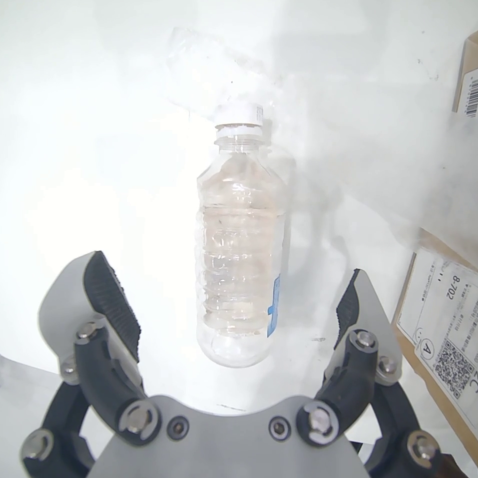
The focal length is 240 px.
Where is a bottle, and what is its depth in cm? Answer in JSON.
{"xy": [241, 214], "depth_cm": 14.1}
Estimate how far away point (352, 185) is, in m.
0.180
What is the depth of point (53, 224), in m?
0.228
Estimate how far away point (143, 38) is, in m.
0.161
